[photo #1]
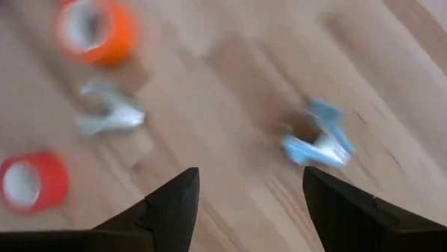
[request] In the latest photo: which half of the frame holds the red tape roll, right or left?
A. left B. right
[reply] A
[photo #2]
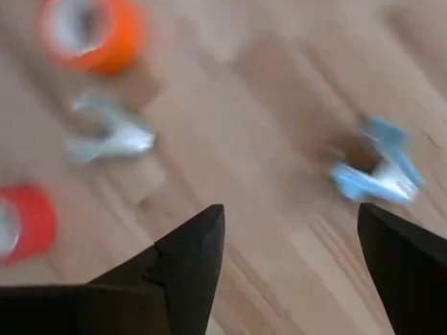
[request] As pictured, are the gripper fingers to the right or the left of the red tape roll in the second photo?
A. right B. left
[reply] A
